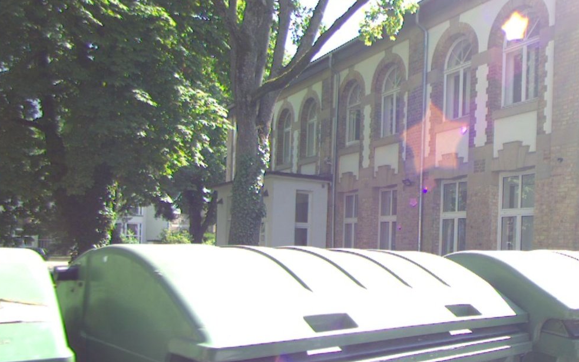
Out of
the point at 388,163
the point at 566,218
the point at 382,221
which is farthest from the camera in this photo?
the point at 382,221

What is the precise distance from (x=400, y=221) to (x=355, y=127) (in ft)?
19.2

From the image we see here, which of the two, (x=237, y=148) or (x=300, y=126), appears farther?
(x=300, y=126)

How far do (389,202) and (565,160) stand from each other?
261 inches

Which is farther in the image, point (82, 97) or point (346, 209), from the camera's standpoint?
point (346, 209)

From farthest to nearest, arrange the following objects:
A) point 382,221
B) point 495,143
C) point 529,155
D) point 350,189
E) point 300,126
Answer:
point 300,126, point 350,189, point 382,221, point 495,143, point 529,155

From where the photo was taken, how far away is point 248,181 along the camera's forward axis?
11.1m

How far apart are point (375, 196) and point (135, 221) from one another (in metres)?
55.6

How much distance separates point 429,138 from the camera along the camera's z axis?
1493cm

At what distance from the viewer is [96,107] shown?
13919 millimetres

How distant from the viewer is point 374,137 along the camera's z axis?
57.0 ft

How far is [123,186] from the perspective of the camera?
46.7 feet

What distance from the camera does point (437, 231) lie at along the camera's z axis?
14.7 metres

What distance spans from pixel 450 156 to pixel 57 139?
10.3 m

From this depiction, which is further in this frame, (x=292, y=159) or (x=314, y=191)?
(x=292, y=159)

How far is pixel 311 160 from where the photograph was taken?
21084mm

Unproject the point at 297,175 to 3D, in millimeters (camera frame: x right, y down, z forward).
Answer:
(290, -167, 19297)

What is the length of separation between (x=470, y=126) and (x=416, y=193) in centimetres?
231

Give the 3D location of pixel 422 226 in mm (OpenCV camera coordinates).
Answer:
(3485, 1129, 14865)

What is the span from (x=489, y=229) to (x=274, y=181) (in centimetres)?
797

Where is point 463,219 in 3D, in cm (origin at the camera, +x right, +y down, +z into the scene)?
(415, 86, 1345)

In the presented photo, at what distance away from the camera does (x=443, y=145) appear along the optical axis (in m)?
14.5

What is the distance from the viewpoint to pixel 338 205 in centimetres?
1928
